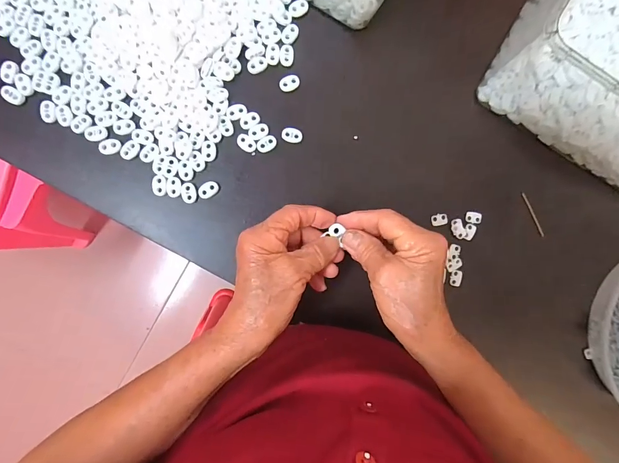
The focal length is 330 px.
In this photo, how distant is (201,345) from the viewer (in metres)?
0.245

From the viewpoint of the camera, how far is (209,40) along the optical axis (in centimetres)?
35.5

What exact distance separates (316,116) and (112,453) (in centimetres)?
35.3

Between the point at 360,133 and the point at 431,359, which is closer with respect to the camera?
the point at 431,359

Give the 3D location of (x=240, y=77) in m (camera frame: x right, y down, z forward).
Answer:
(-0.077, -0.171, 0.370)

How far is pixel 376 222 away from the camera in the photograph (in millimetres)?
265

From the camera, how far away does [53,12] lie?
351mm

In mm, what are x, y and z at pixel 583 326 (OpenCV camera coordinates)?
(331, 115, 403)

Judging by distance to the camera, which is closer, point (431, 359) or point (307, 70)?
point (431, 359)

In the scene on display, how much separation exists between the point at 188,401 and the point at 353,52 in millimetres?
380

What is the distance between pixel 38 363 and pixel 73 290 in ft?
1.221

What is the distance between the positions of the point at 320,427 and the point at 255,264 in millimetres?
115

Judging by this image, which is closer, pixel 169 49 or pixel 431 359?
pixel 431 359

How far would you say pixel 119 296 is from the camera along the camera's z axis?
1.987 meters

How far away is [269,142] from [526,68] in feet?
0.952

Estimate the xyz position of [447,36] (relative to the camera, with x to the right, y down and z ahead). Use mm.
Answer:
(157, -222, 379)

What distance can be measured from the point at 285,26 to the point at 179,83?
0.132 meters

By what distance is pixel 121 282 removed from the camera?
76.79 inches

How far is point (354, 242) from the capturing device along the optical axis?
281mm

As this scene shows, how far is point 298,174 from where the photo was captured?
382 mm

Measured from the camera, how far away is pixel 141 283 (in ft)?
6.892
